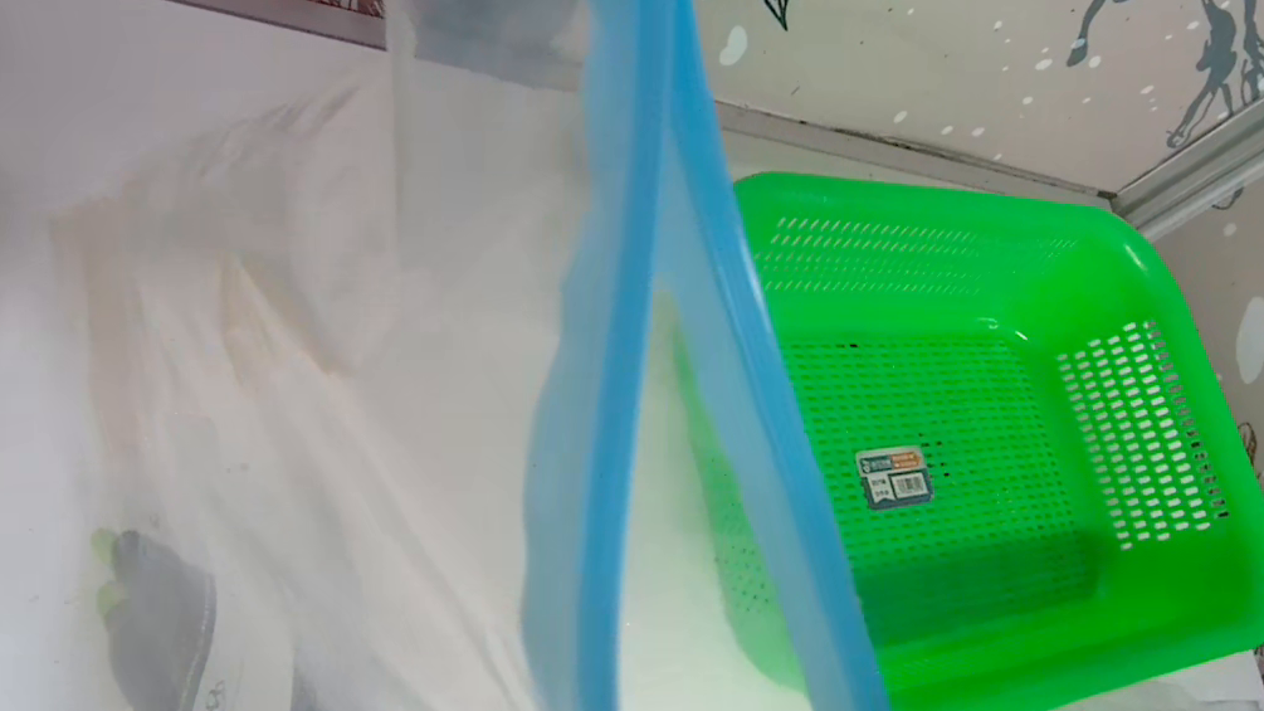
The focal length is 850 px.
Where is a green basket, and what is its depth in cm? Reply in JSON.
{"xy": [1015, 414], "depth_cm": 59.1}
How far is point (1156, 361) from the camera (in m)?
0.56
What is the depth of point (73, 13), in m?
0.40
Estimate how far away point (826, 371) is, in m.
0.53
